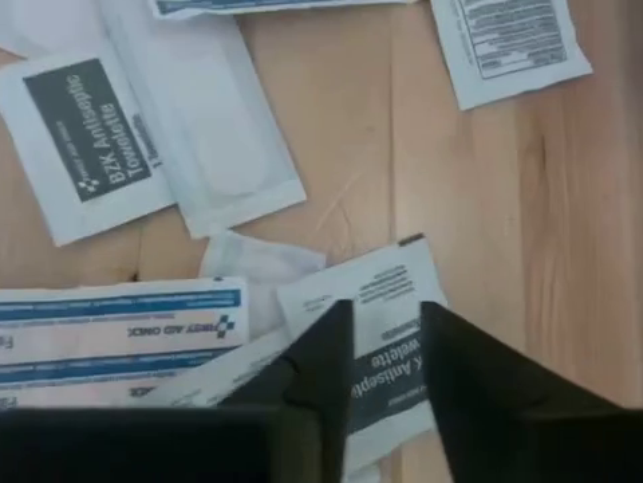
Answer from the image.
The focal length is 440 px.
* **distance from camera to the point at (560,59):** 153 mm.
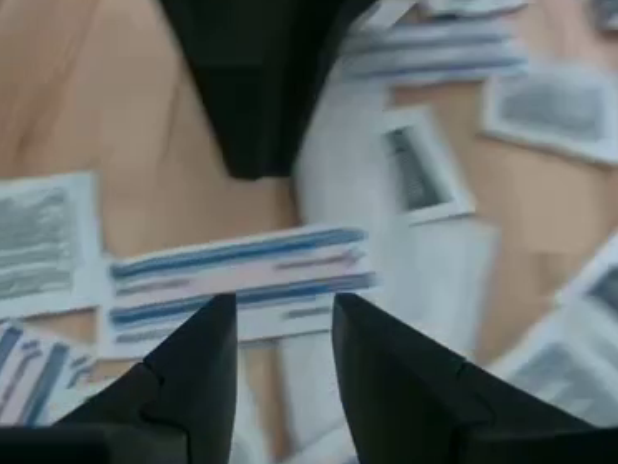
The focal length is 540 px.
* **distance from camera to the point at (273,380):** 153 mm.
